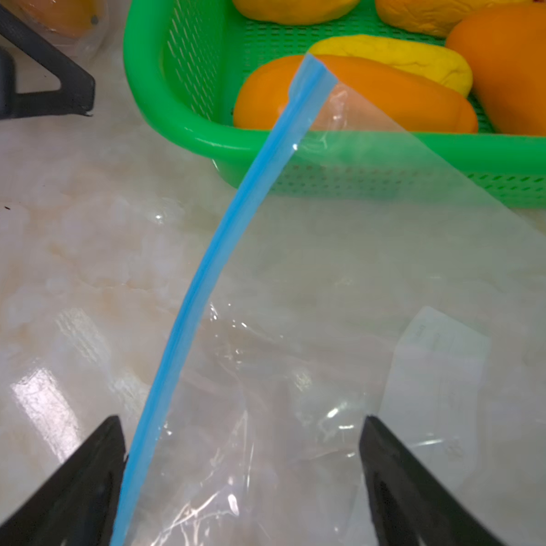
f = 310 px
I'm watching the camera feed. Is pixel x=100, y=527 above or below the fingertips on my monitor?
Pixel x=100, y=527 appears below the fingertips in the camera image.
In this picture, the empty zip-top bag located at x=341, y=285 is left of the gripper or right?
From what I can see, right.
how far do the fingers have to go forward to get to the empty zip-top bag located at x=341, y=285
That'd be 117 mm.
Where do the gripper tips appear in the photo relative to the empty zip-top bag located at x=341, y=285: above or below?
In the photo, the gripper tips are below the empty zip-top bag located at x=341, y=285.
